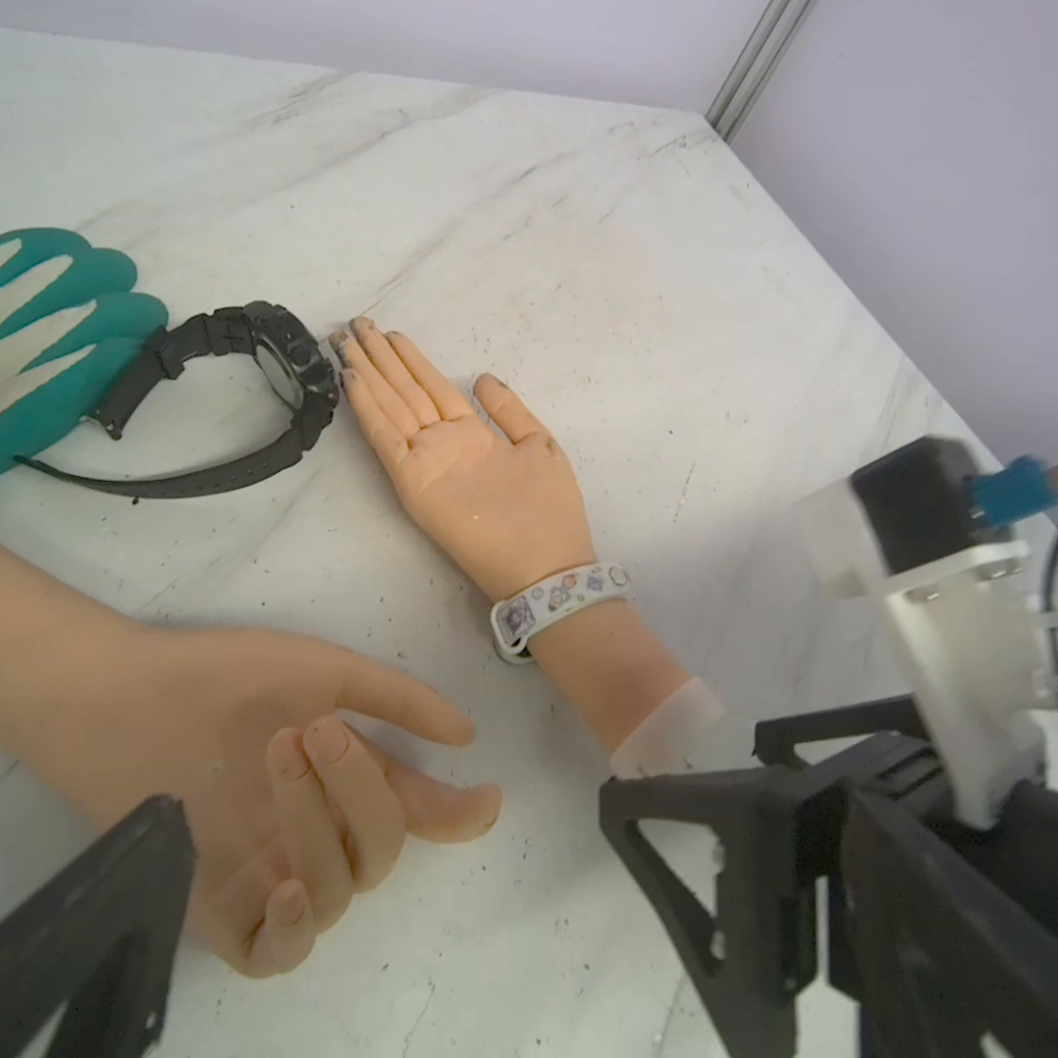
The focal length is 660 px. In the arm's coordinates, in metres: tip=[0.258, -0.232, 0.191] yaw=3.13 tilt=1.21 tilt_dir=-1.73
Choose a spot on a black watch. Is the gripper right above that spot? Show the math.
Black watch: pixel (260, 328)
Spot straight below the gripper: (332, 968)
Offset right in the picture: about -0.079 m
Offset up in the picture: about 0.208 m
Picture right, in the arm's axes = (cos(yaw), sin(yaw)) = (cos(3.13), sin(3.13)) = (-1.000, 0.012)
Picture up, in the arm's axes = (-sin(yaw), cos(yaw)) = (-0.012, -1.000)
Move = offset right * picture right + offset up * picture up = -0.079 * (-1.000, 0.012) + 0.208 * (-0.012, -1.000) = (0.077, -0.209) m
Goal = tip + move = (0.258, -0.232) + (0.077, -0.209) = (0.335, -0.441) m
Distance to move = sqrt(0.077^2 + (-0.209)^2) = 0.223 m
Lined up (within 0.02 m)? 0.223 >= 0.02, so no
